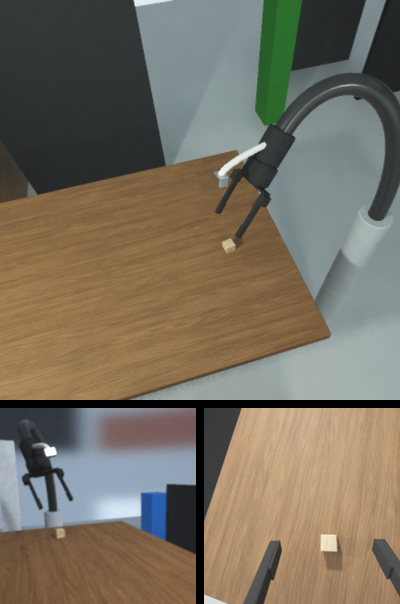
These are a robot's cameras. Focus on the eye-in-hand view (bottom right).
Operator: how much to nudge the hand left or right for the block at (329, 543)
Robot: 1 cm to the right, approximately.
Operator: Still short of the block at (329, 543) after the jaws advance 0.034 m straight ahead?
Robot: yes
